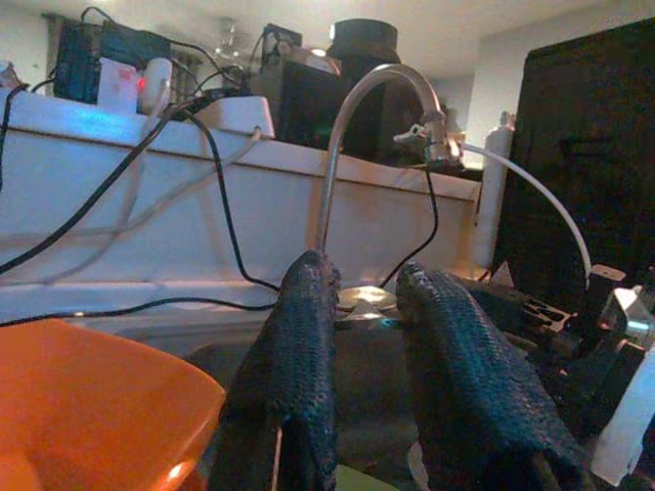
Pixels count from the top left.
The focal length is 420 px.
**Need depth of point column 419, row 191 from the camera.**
72.9 centimeters.

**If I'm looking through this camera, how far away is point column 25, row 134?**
42.2 centimeters.

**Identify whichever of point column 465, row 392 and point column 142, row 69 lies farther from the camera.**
Point column 142, row 69.

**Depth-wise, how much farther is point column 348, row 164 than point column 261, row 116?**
9.9 centimeters.

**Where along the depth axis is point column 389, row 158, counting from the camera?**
72.9 centimeters.

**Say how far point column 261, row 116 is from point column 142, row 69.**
16.5 centimeters.

